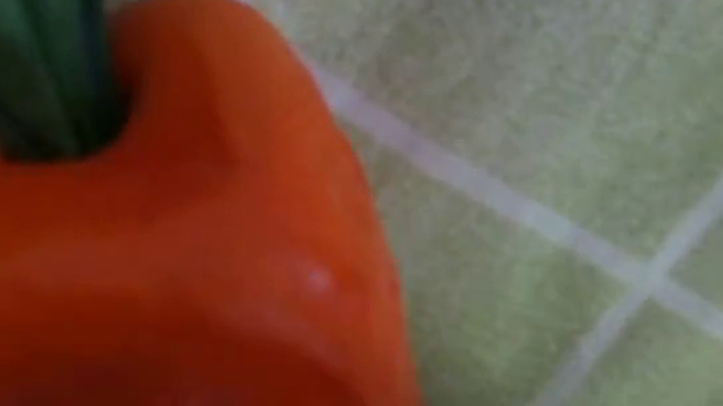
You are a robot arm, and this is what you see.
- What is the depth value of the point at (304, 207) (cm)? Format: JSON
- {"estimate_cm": 7.6}
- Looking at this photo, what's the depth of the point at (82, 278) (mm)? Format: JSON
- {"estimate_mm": 70}
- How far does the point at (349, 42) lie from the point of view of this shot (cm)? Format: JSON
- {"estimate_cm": 10.6}
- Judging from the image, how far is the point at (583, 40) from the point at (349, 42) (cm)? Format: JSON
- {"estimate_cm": 2.1}
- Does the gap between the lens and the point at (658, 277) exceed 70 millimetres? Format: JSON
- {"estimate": true}
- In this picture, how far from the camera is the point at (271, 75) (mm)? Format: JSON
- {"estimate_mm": 83}
